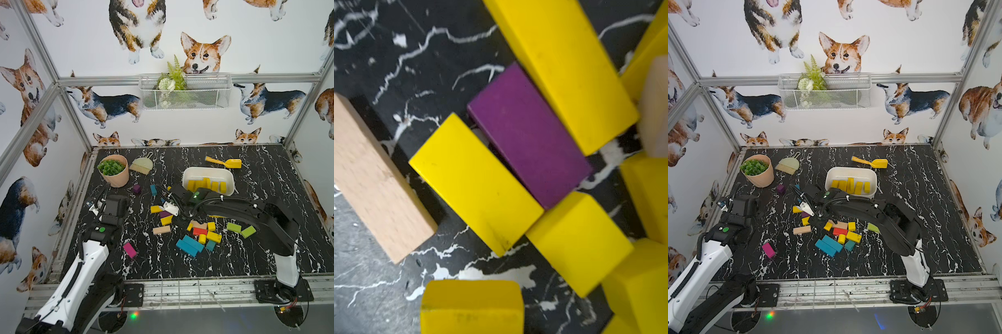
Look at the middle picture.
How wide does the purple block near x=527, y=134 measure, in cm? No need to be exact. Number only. 3
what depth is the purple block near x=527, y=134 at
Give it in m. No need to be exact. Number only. 0.12
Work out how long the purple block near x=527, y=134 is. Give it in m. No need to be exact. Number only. 0.06
